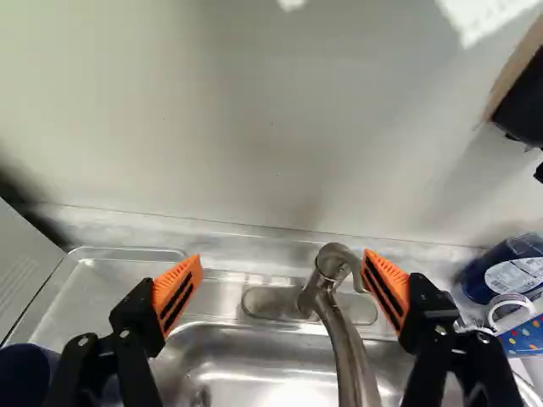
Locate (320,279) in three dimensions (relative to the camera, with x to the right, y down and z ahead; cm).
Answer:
(5.6, 9.4, 28.2)

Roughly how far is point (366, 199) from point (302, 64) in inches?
8.51

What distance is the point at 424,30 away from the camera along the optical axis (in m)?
0.18

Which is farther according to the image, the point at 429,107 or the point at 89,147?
the point at 89,147

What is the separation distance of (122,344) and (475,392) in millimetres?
165

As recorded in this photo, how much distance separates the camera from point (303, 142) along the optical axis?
0.26m

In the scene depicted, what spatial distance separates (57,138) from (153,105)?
169 millimetres

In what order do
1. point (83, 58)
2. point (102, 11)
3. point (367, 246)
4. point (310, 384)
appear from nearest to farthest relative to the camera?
point (102, 11)
point (83, 58)
point (367, 246)
point (310, 384)

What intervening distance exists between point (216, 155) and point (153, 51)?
0.12m

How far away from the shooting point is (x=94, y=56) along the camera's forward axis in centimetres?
20.3

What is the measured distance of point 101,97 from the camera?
9.22 inches

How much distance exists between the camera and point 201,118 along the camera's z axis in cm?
24.7

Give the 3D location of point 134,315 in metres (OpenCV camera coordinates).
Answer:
(-0.077, 0.056, 0.107)

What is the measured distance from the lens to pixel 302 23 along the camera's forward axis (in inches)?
7.05

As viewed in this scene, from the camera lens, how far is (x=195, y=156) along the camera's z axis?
288mm

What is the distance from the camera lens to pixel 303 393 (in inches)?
17.92

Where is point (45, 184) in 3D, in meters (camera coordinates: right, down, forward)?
(-0.409, -0.047, 0.344)

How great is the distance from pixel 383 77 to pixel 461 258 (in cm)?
40.0

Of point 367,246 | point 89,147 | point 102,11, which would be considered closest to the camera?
point 102,11

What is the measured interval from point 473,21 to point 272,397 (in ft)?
2.20

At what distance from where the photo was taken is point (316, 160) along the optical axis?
28.2 centimetres

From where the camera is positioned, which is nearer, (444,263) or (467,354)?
(467,354)

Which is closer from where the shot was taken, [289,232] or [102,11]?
[102,11]
